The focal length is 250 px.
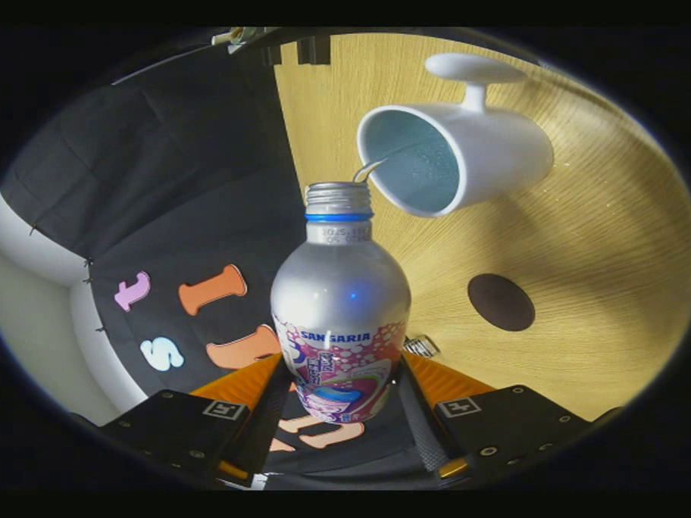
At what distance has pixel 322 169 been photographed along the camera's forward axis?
440mm

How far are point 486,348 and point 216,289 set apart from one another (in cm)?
68.5

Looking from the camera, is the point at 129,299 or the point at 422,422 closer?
the point at 422,422

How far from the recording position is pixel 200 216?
0.644 meters

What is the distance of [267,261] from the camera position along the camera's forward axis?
70.0 cm

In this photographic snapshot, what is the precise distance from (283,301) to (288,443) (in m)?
0.837

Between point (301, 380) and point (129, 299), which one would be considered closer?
point (301, 380)

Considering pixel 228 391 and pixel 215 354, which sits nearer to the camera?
pixel 228 391

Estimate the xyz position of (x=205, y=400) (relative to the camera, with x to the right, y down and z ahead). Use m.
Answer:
(-0.054, 0.063, 0.070)

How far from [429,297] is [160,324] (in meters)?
0.761

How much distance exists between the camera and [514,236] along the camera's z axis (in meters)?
0.157

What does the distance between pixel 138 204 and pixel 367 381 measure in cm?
83.4

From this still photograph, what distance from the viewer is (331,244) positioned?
3.86 inches

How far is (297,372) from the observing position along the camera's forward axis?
0.354 ft

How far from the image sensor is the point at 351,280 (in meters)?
0.091

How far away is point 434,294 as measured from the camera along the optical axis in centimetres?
34.1

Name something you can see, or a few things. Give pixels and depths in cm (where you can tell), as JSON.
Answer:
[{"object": "dark round coaster", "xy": [501, 302], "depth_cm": 20.8}, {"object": "bare wood-grain table", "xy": [601, 236]}, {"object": "white cup", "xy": [487, 157]}, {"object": "pale plain wall", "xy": [32, 312]}]

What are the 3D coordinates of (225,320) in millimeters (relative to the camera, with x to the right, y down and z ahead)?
(-354, 208, 652)
